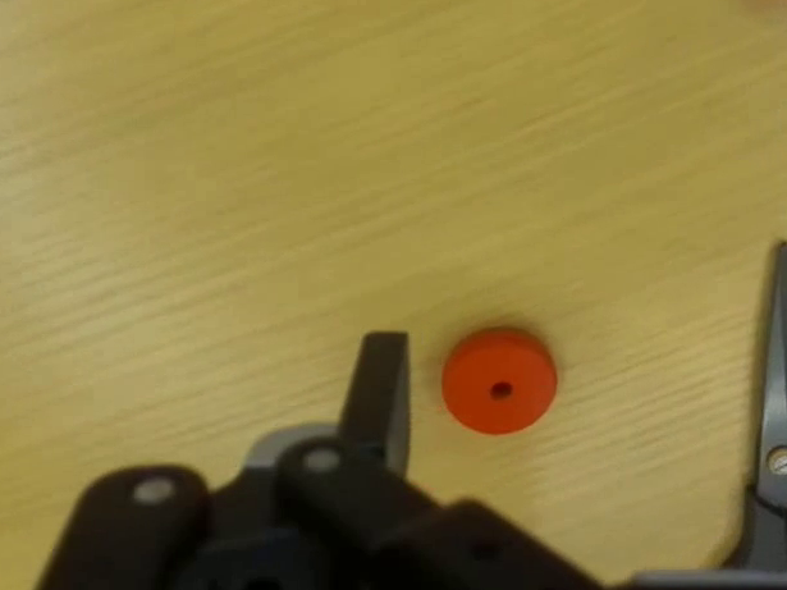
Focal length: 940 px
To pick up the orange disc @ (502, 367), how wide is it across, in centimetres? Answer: About 3.7 centimetres, judging by the image.
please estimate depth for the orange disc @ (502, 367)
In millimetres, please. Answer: Estimated at 300 millimetres.
